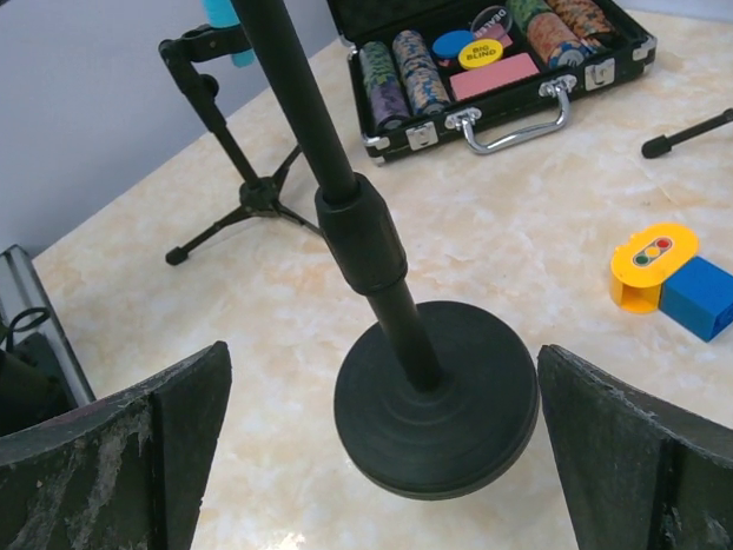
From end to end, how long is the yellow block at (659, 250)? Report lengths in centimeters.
Roughly 6.8 cm.
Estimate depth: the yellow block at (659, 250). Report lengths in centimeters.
Roughly 34.6 cm.
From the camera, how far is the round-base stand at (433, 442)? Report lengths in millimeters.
Estimated at 248 mm.
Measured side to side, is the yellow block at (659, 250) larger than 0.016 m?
yes
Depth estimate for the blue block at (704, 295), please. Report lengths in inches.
Close to 12.4 in.
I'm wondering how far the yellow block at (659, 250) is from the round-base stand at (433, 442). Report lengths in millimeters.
The distance is about 214 mm.
